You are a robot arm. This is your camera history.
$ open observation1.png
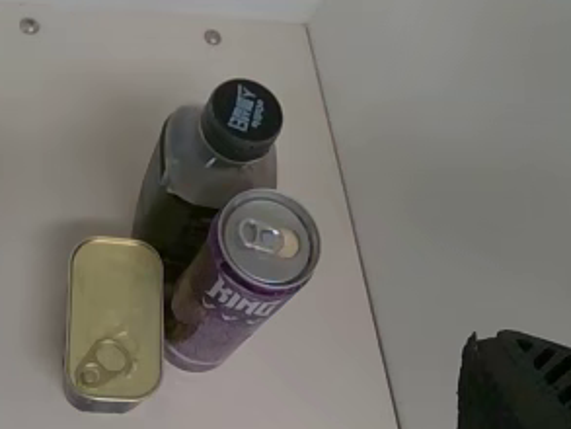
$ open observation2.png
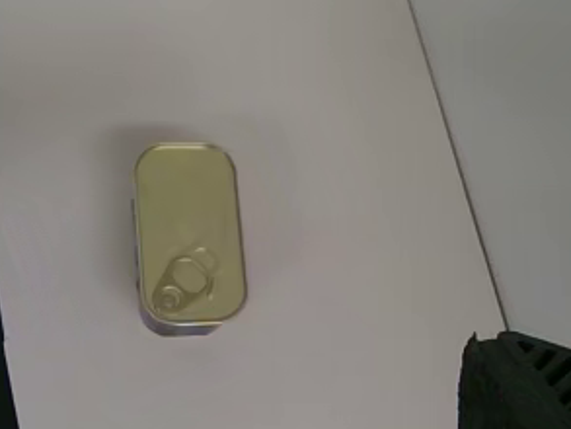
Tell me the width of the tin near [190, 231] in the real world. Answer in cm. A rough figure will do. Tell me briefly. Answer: In reality, the tin near [190, 231] is 6 centimetres wide.
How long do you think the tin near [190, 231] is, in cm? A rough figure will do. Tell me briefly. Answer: End to end, the tin near [190, 231] spans about 10 centimetres.
